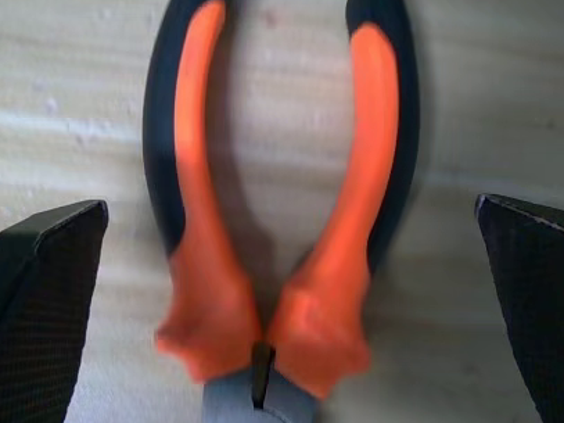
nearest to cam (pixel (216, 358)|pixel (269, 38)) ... Pixel (216, 358)
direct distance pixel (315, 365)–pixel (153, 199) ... 4.6 cm
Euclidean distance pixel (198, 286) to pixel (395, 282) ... 4.3 cm
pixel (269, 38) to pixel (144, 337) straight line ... 7.3 cm
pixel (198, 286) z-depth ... 10.8 cm
